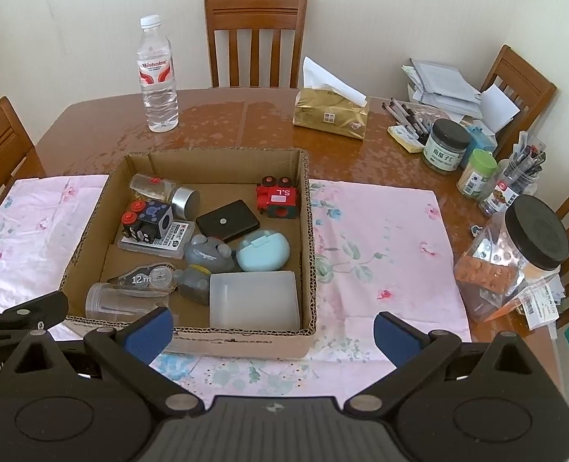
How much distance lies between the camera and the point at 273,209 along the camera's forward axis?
1.256 feet

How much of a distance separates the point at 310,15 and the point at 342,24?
133 mm

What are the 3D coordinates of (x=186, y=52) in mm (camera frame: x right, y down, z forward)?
(-407, -759, 1118)

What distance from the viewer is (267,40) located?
1063 millimetres

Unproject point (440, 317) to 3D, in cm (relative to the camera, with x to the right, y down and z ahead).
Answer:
(19.1, 10.4, 33.6)

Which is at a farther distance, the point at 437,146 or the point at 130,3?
the point at 130,3

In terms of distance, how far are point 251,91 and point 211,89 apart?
9.1 cm

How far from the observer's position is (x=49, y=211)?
40.1 cm

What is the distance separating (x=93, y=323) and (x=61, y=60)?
148.0 centimetres

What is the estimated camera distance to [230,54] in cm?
108.3

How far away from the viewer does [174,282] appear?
1.066 feet

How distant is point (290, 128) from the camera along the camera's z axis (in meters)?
0.553

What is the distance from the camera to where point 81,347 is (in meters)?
0.075

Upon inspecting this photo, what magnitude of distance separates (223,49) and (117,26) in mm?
494

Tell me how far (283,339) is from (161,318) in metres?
0.152

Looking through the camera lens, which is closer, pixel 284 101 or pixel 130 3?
pixel 284 101

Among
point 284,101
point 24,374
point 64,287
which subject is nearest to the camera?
point 24,374

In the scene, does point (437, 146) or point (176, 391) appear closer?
point (176, 391)

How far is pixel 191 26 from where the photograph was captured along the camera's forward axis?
1027mm

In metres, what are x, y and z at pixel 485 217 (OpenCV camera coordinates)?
(0.338, -0.025, 0.447)

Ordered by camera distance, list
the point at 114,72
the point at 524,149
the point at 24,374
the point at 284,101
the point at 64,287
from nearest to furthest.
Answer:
the point at 24,374
the point at 64,287
the point at 524,149
the point at 284,101
the point at 114,72

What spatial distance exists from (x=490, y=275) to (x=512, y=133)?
0.994 metres

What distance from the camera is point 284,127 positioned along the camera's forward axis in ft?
1.812
